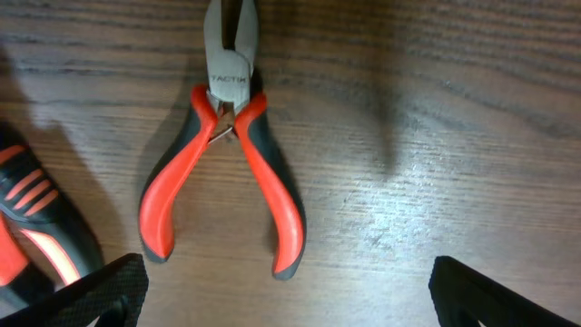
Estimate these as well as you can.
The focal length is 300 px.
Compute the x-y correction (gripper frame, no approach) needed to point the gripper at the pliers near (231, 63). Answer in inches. Move the gripper 0.6 in left and 2.4 in up.
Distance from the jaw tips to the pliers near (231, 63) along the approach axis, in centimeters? Around 1.7 cm forward.
